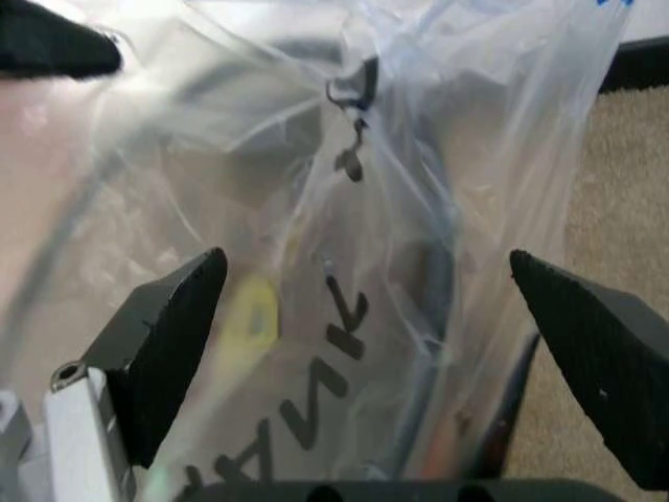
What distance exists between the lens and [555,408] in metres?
0.310

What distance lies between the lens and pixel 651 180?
36.9 cm

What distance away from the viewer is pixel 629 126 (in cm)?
40.3

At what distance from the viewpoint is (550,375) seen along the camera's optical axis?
0.325 m

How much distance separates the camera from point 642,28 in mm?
384

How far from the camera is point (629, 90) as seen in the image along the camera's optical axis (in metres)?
0.419

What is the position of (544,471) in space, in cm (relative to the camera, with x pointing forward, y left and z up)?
(29.2, -18.5, -14.1)

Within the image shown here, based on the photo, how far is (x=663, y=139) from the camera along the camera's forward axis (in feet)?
1.254

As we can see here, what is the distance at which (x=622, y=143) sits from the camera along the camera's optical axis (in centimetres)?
39.7

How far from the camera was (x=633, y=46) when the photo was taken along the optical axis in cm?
39.5
